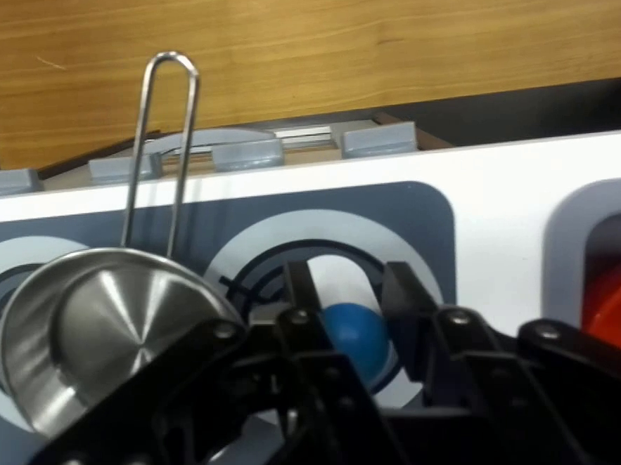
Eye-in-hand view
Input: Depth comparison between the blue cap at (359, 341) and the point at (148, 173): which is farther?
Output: the point at (148, 173)
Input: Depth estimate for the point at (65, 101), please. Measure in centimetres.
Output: 70.1 cm
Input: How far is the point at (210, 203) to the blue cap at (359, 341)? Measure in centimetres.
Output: 10.0 cm
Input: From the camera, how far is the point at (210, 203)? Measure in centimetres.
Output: 22.5 cm
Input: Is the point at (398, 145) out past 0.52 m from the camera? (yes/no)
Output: no
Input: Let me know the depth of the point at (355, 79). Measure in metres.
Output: 0.685 m
